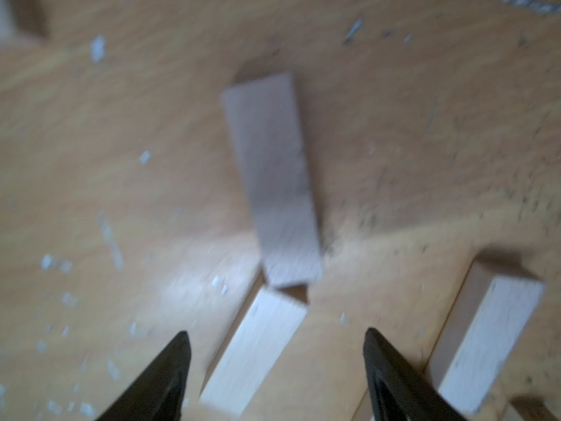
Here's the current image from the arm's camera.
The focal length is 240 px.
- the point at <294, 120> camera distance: 9.5 cm
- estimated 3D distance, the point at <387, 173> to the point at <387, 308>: 7.5 cm
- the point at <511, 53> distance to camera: 10.2 cm
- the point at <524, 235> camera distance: 12.7 cm
